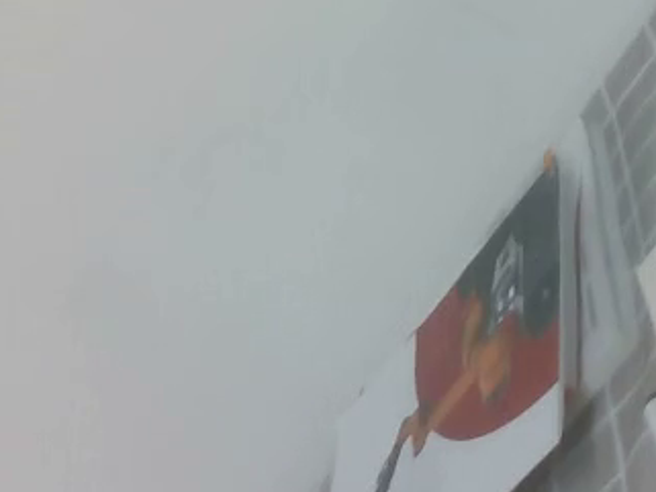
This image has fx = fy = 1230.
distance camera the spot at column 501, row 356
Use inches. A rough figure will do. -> 26 in
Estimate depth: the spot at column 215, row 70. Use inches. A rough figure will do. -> 31 in
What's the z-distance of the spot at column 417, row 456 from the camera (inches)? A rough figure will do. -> 29 in
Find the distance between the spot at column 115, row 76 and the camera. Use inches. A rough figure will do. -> 31 in
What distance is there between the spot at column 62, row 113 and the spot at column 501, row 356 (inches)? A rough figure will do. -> 13 in
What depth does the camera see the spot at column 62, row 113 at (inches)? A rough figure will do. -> 32 in
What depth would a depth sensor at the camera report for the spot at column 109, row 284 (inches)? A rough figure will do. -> 34 in
